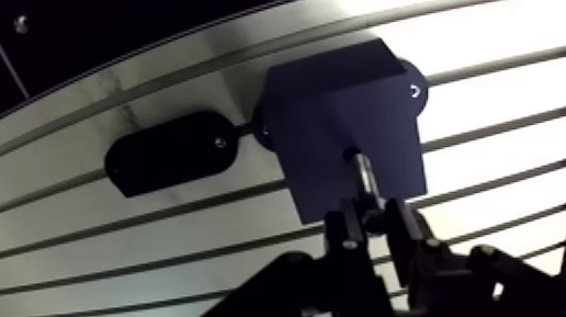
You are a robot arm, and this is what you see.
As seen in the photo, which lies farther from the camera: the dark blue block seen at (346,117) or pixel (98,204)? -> pixel (98,204)
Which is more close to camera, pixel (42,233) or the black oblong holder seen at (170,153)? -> the black oblong holder seen at (170,153)
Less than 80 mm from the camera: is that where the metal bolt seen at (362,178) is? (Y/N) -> N
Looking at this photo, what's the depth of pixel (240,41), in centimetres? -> 25.6 cm
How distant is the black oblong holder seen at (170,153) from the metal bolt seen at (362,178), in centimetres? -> 14.9 cm
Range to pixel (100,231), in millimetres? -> 341 mm
